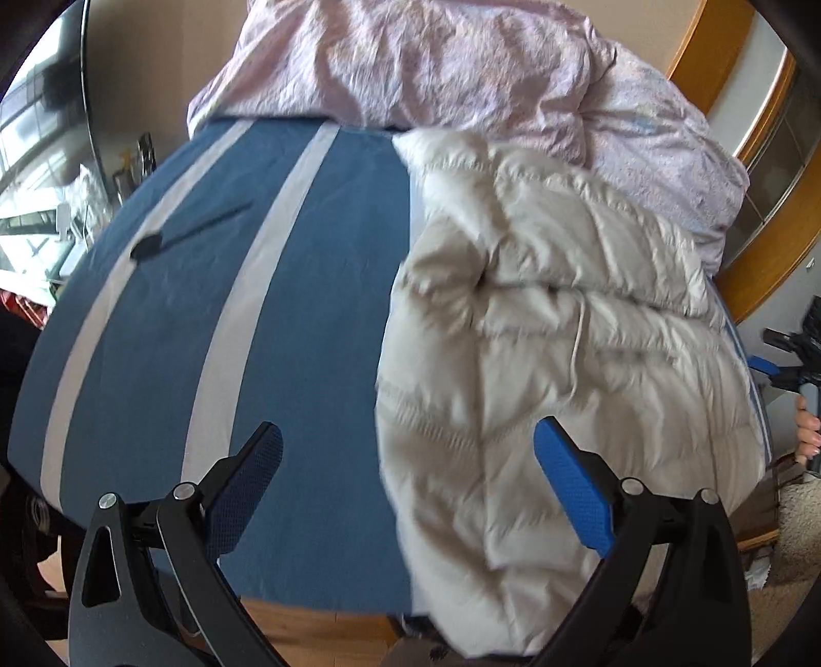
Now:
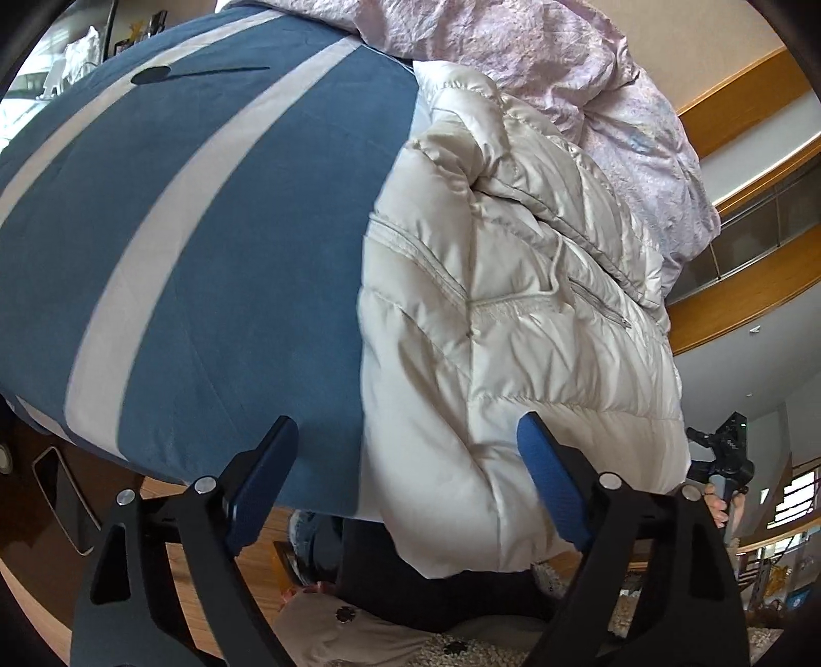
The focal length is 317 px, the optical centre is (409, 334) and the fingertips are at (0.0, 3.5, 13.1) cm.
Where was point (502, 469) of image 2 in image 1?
[517, 584]
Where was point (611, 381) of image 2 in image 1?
[656, 438]
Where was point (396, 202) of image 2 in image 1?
[393, 367]
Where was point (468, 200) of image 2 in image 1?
[469, 326]
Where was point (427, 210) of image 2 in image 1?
[423, 370]
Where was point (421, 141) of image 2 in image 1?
[409, 271]
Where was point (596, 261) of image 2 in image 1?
[629, 301]
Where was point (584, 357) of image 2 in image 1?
[613, 442]
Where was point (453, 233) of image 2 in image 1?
[453, 381]
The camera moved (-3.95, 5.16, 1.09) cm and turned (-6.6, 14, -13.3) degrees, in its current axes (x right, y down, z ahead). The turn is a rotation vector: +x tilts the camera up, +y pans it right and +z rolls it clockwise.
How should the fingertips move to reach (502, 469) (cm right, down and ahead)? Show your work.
In image 1: (517, 584)
Lens distortion: noticeable, but triangulation still works here
Corrected for the turn = (517, 584) rotated by (6.6, -14, 13.3) degrees = (382, 531)
Parallax in x = 382 - 502 = -120 px
Pixels from centre = 382 - 409 = -27 px
Depth = (focal length * move right - pixels from centre * move ahead) / parallax = (317 * (-3.95) - (-27) * 1.09) / (-120) = (-1252.15 - (-29.43)) / (-120) = -1222.72 / (-120) = 10.2 cm
Right of the camera: about 3.3 cm
Down from the camera: about 4.8 cm
From the fingertips = (right, down, depth) - fingertips = (3.3, 4.8, 10.2) - (0.0, 3.5, 13.1) = (3.3, 1.3, -2.9) cm
Is that point where the fingertips would close? maybe
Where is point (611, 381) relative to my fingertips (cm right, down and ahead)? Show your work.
In image 1: (656, 438)
Lens distortion: too large to triangulate
Depth: about 19.5 cm
Right of the camera: about 14.7 cm
Down from the camera: about 3.5 cm
From the fingertips = (right, down, depth) - fingertips = (14.7, 3.5, 19.5) - (0.0, 3.5, 13.1) = (14.7, 0.0, 6.4) cm
Is that point where the fingertips would close? no
